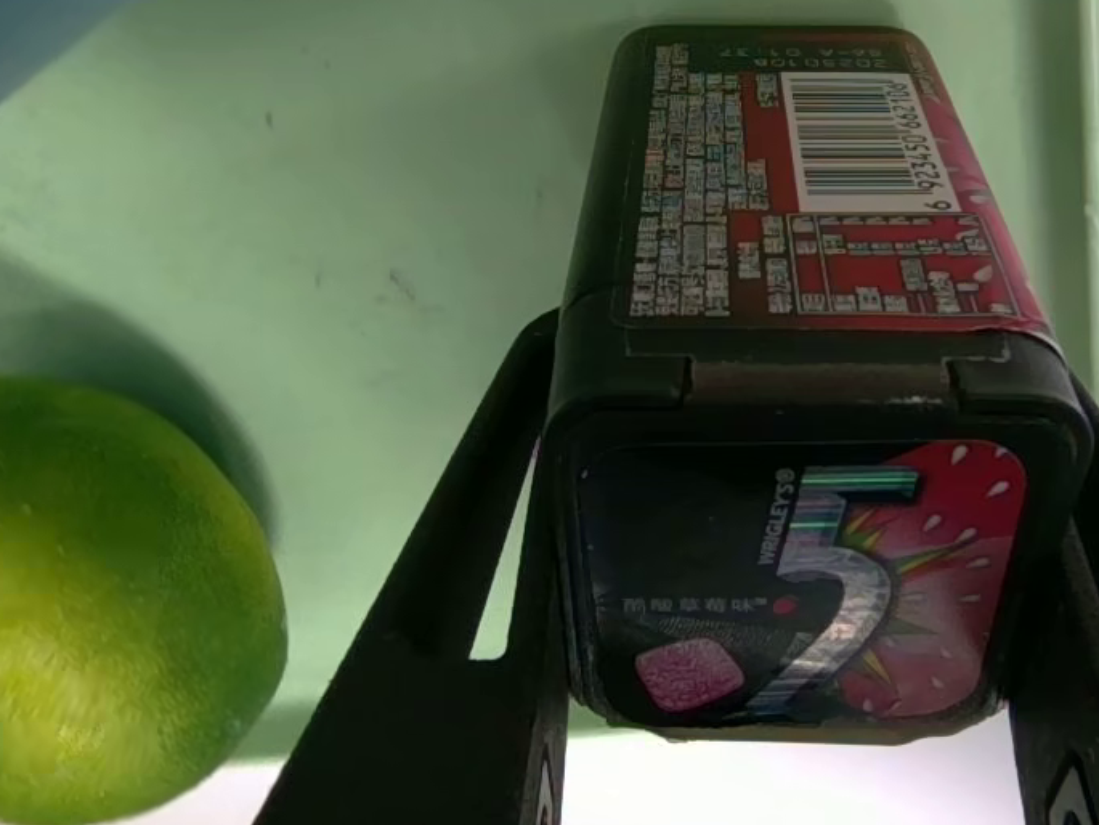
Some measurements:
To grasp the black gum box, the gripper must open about 4.3 cm.
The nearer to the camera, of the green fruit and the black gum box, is the black gum box.
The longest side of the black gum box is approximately 8.7 cm.
